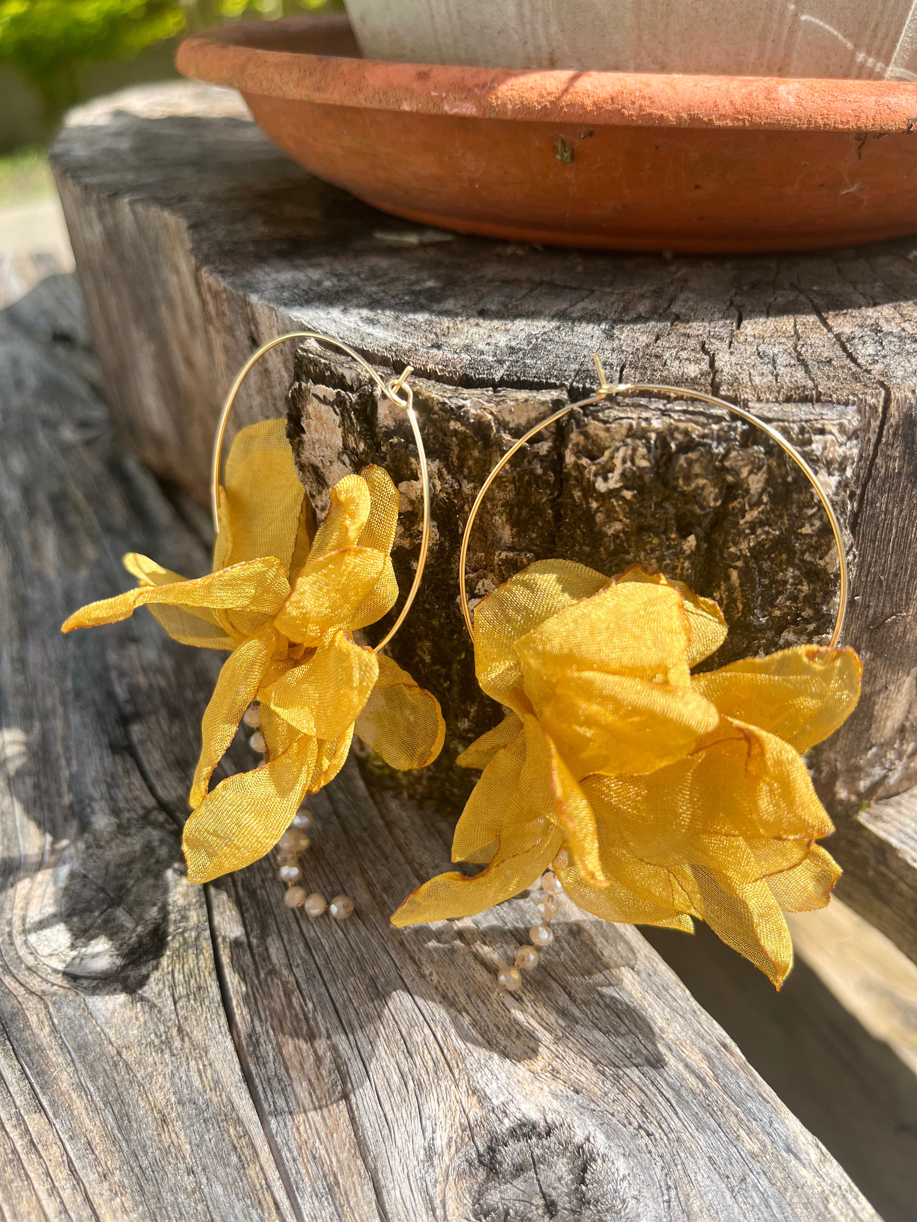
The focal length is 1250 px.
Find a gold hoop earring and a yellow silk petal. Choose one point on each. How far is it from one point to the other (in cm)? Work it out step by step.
Gold hoop earring: pixel (642, 753), depth ≈ 18.0 cm
Yellow silk petal: pixel (712, 797), depth ≈ 18.7 cm
Offset in the image plane ≈ 1.4 cm
Depth offset = 18.7 - 18.0 = 0.7 cm
Total distance = sqrt(offset in the image plane^2 + depth offset^2) = sqrt(1.4^2 + 0.7^2) = 1.6 cm
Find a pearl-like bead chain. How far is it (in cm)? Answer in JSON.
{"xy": [535, 935], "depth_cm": 21.3}
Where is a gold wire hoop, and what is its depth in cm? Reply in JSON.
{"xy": [682, 394], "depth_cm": 19.2}
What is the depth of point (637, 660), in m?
0.179
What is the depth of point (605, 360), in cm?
20.4
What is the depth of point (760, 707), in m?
0.187
